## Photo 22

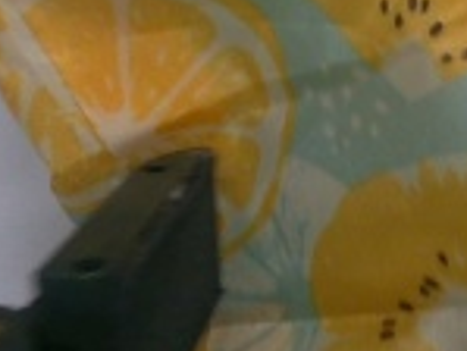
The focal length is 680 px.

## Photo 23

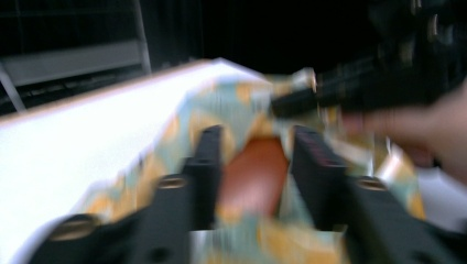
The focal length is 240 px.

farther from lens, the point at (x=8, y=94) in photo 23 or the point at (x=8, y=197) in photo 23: The point at (x=8, y=94) in photo 23
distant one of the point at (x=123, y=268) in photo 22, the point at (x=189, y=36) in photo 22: The point at (x=189, y=36) in photo 22
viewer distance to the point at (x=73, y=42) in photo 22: 10.1 cm
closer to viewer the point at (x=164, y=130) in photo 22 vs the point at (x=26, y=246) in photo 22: The point at (x=164, y=130) in photo 22
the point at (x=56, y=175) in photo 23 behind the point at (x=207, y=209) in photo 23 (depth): 16.1 cm
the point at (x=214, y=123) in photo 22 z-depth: 9.7 cm
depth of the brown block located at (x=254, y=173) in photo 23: 19.3 cm
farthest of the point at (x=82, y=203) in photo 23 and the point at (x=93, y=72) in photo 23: The point at (x=93, y=72) in photo 23
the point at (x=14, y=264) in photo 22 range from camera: 13.0 cm
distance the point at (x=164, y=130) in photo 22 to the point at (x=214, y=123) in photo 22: 0.7 cm
